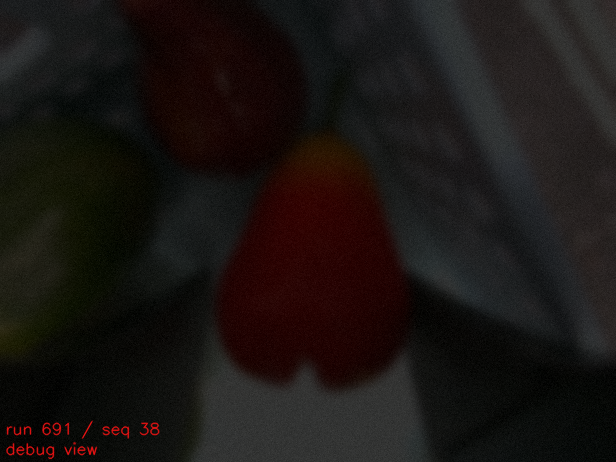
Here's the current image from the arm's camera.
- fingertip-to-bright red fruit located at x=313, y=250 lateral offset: right 0.3 centimetres
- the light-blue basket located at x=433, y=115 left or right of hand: right
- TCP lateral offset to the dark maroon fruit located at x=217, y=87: left 2.0 centimetres
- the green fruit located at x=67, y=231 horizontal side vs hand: left
